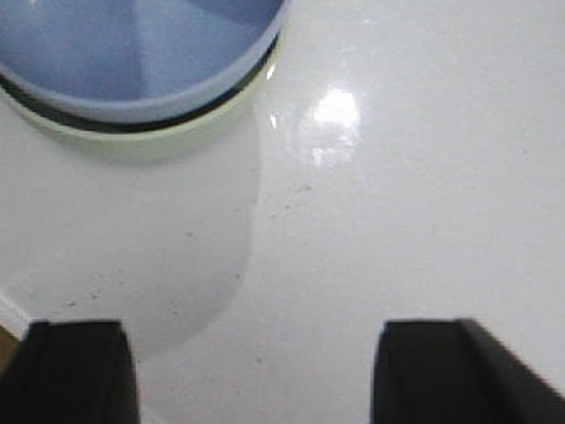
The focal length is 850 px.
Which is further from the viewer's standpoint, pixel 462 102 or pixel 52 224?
pixel 462 102

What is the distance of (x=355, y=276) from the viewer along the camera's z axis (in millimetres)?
368

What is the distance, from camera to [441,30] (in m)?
0.428

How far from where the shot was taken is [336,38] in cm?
42.2

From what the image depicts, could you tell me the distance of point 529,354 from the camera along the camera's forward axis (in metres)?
0.359

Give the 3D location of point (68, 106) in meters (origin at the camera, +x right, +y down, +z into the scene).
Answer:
(-0.082, -0.040, 0.317)

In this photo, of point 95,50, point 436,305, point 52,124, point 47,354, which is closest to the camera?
point 47,354

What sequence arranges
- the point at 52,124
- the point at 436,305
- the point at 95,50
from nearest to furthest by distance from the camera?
1. the point at 52,124
2. the point at 436,305
3. the point at 95,50

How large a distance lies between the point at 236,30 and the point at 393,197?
10.5cm

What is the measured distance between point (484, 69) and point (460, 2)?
42mm

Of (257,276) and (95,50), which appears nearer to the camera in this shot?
(257,276)

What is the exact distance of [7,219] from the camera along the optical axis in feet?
1.212

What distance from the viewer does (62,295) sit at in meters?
0.357

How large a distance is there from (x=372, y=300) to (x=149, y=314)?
3.72 inches

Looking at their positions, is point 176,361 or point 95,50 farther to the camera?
point 95,50

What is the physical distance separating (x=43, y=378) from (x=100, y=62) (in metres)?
0.313

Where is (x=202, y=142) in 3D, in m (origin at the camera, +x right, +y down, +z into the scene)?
(-0.035, -0.030, 0.364)

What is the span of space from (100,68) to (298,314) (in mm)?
145

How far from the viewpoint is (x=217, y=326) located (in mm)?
355

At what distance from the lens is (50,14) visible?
0.385 m

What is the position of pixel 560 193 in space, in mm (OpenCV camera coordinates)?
(125, -9, 392)

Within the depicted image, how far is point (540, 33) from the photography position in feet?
1.413

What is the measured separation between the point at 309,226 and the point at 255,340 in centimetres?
5.7
